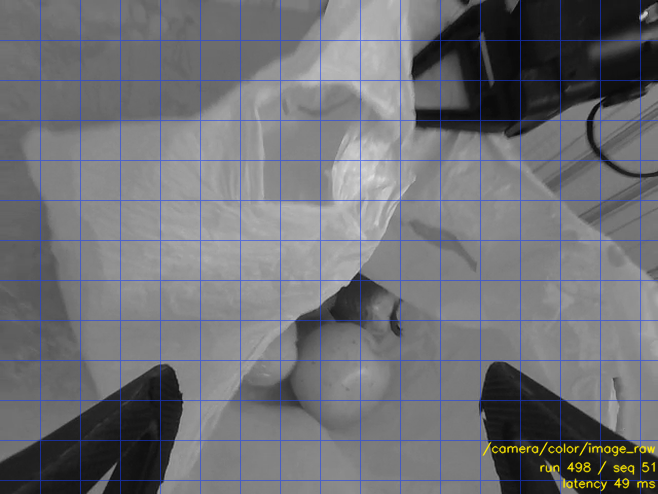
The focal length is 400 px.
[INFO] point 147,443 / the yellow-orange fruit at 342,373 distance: 218 mm.
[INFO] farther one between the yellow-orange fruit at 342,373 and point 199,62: Point 199,62.
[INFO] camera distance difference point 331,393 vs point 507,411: 206 mm.
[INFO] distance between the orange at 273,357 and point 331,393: 49 mm.
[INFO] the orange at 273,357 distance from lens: 286 mm.
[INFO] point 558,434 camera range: 66 mm.
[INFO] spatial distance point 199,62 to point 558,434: 535 mm.
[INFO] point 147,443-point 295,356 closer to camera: Point 147,443.
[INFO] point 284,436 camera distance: 313 mm.
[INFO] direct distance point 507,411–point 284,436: 269 mm.
